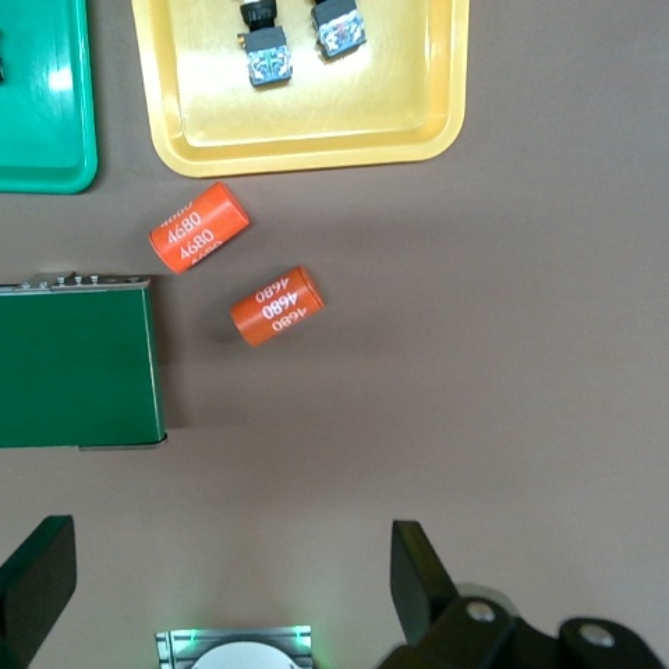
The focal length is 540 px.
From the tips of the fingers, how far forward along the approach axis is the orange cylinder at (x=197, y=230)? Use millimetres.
roughly 329 mm
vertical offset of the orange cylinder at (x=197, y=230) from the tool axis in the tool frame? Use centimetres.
up: 12 cm
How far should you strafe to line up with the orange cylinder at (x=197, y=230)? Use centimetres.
left: 5 cm
